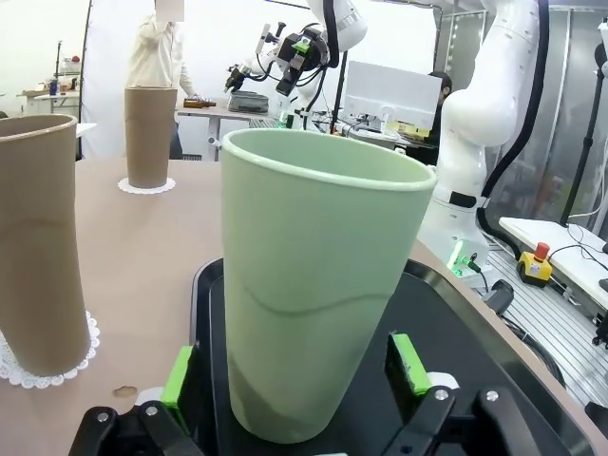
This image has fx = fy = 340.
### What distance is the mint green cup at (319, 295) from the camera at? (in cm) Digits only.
11.4

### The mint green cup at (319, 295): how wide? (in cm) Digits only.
6.9

